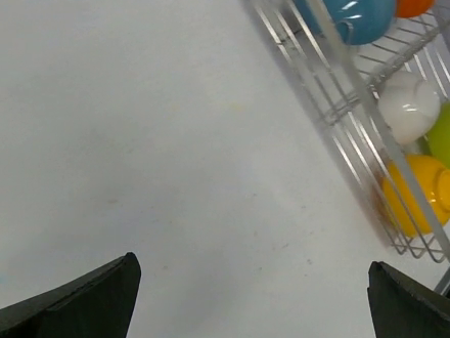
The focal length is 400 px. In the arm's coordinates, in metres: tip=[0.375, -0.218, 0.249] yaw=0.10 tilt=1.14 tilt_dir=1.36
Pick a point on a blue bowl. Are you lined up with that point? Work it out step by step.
Blue bowl: pixel (359, 0)
Going straight down, the gripper lands at: (110, 277)
Offset right in the picture ≈ 0.197 m
Offset up in the picture ≈ 0.281 m
Picture right, in the arm's axes = (cos(yaw), sin(yaw)) = (cos(0.10), sin(0.10)) = (0.995, 0.100)
Picture up, in the arm's axes = (-sin(yaw), cos(yaw)) = (-0.100, 0.995)
Move = offset right × picture right + offset up × picture up = 0.197 × (0.995, 0.100) + 0.281 × (-0.100, 0.995) = (0.168, 0.299) m
New position = tip + move = (0.375, -0.218) + (0.168, 0.299) = (0.543, 0.081) m
Length of the move = √(0.168² + 0.299²) = 0.343 m
Lined up (within 0.02 m)? 0.343 ≥ 0.02, so no
